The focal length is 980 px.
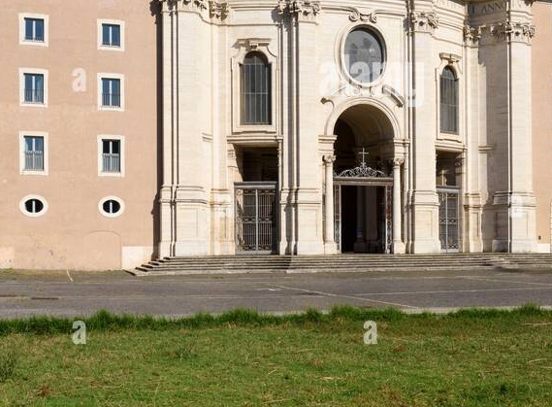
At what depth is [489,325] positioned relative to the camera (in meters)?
17.0

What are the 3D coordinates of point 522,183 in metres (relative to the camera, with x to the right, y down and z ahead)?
(11.79, -0.94, 45.98)

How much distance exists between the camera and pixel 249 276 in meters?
36.9

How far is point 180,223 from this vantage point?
4060 centimetres

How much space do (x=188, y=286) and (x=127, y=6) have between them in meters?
15.1

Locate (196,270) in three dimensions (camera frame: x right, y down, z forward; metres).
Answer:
(-3.03, 2.56, 38.52)

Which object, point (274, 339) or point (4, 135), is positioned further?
point (4, 135)

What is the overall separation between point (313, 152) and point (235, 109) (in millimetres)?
4029

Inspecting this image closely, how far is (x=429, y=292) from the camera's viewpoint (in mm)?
26761

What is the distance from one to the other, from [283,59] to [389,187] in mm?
7730

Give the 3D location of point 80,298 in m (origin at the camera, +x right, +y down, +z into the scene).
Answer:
(-4.63, 2.23, 24.09)

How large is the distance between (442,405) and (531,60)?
131ft

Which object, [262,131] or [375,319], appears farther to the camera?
[262,131]

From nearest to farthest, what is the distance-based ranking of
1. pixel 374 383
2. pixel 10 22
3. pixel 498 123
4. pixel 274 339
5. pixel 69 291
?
1. pixel 374 383
2. pixel 274 339
3. pixel 69 291
4. pixel 10 22
5. pixel 498 123

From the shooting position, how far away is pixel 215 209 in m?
42.5

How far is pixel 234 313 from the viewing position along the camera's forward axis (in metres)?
18.2

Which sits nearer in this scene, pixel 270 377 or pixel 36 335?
pixel 270 377

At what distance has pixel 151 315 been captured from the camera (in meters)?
18.6

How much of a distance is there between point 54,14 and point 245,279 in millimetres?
13639

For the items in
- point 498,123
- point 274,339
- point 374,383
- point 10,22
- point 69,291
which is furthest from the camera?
point 498,123

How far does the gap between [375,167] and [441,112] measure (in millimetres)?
4185

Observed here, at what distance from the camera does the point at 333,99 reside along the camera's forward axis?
141ft

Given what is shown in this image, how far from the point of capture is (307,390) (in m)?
10.8
